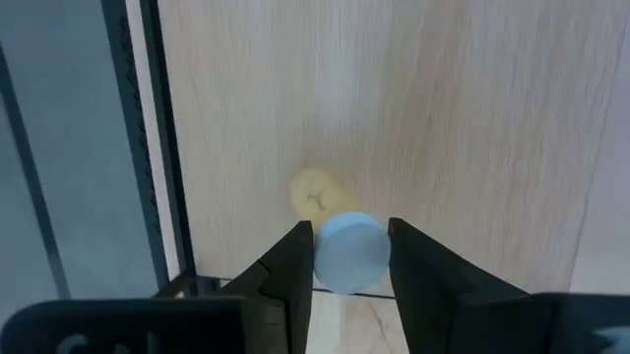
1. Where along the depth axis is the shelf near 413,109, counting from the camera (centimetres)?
roughly 14.4 centimeters
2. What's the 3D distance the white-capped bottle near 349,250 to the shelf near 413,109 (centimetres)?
roughly 7.9 centimeters
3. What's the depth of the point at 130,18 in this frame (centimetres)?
roughly 19.3 centimeters
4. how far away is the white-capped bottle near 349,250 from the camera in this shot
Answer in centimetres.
roughly 9.7 centimeters
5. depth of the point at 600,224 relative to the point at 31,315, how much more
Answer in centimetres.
roughly 14.1 centimeters
